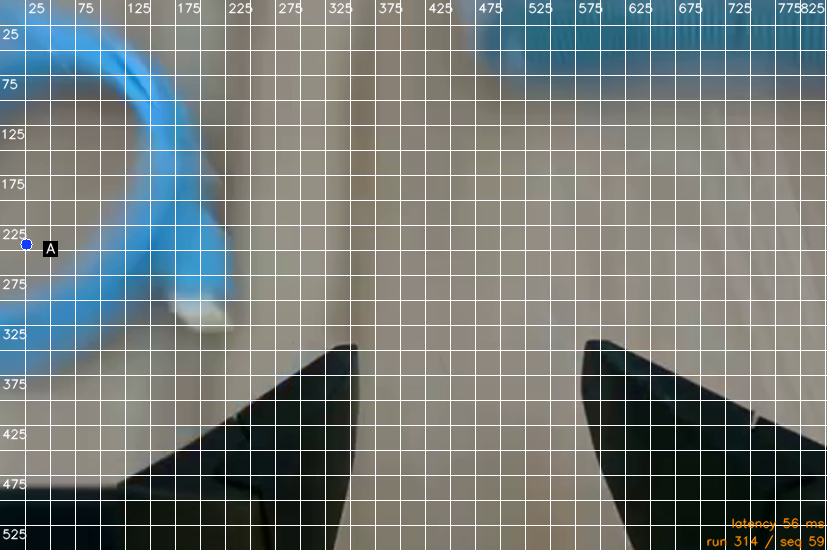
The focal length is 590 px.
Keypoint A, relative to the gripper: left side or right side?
left

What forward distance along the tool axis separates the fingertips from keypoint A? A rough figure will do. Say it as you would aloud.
twelve centimetres

